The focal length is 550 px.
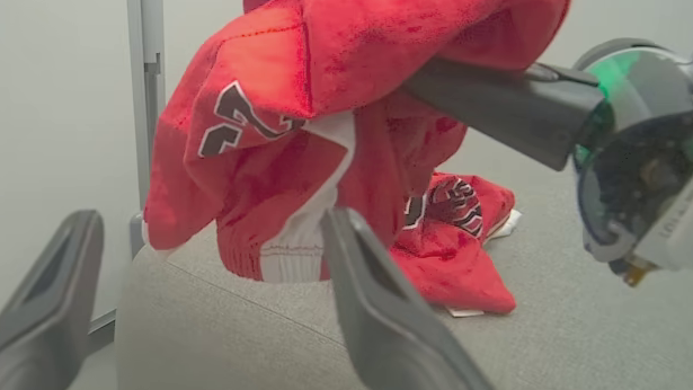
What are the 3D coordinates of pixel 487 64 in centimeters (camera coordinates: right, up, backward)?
(3.8, 3.6, -16.3)

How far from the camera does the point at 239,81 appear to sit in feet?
0.452

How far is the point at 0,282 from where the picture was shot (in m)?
0.661

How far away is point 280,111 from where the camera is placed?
0.458 feet

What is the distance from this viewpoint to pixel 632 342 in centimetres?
45.6

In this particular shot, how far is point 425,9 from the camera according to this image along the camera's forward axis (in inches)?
5.20

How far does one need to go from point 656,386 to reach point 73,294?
1.442 ft

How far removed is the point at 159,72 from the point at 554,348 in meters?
0.627

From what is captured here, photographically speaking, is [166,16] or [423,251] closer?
[423,251]

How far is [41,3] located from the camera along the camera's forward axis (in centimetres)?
59.4

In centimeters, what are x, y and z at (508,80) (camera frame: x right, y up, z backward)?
(4.4, 3.2, -16.4)

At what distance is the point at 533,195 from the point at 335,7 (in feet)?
1.857

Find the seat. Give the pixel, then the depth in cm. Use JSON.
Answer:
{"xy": [570, 386], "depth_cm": 41.4}

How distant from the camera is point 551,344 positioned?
0.443 meters

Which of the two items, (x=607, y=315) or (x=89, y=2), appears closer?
(x=607, y=315)

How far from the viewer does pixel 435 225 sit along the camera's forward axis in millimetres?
487

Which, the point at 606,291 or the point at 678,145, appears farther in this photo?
the point at 606,291

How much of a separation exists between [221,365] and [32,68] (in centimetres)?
43.1
